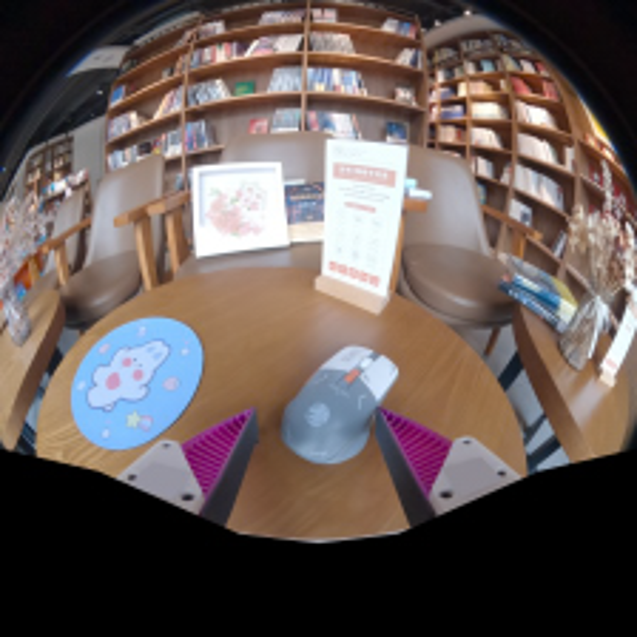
The point at (467, 410) — depth in m?
About 0.205 m from the camera.
Relative to the camera, is the point at (285, 339) farther off than the point at (206, 123)?
no
What's the depth of the point at (462, 152) in this frame in m?
I'd say 2.296 m.
